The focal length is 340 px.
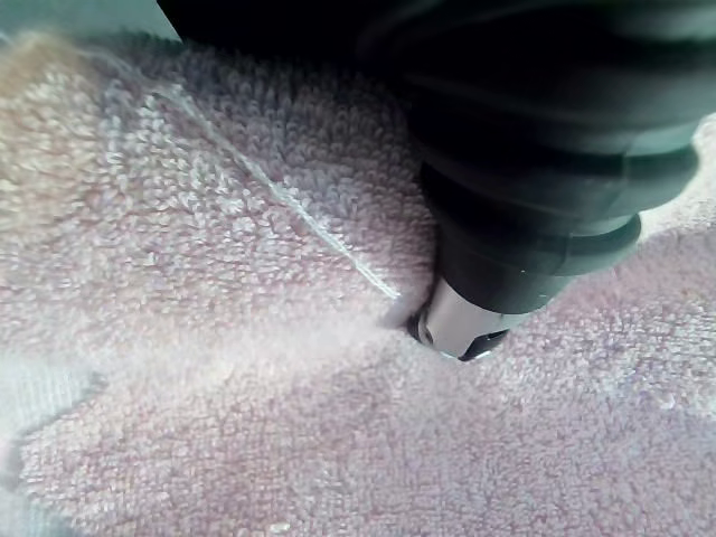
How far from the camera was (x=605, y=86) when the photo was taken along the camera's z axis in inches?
3.73

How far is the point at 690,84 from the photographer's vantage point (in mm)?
93

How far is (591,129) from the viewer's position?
0.341 feet

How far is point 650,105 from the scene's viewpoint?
97 mm

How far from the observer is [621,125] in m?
0.10

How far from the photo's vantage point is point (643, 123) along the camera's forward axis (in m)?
0.10

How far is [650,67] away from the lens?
9.1 cm
